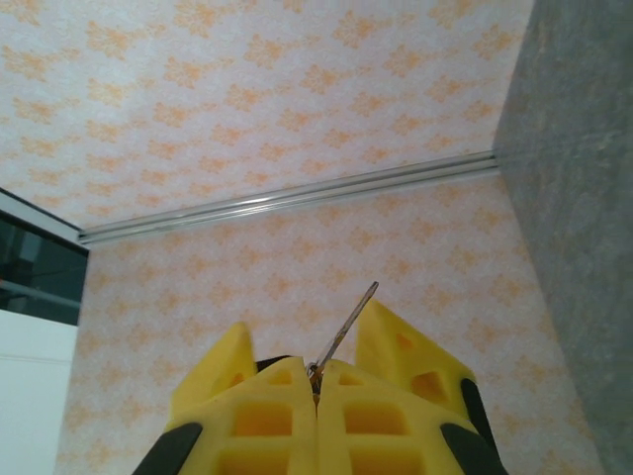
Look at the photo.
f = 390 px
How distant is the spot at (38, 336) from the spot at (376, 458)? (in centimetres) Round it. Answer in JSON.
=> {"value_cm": 247}
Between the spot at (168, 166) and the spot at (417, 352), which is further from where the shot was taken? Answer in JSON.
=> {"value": "spot at (168, 166)"}
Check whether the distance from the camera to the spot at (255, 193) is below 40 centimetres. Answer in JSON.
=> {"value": false}
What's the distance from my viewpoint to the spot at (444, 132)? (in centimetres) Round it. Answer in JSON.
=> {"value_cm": 71}
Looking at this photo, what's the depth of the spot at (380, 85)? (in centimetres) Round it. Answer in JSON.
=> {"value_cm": 60}
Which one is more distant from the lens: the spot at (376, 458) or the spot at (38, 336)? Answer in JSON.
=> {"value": "spot at (38, 336)"}
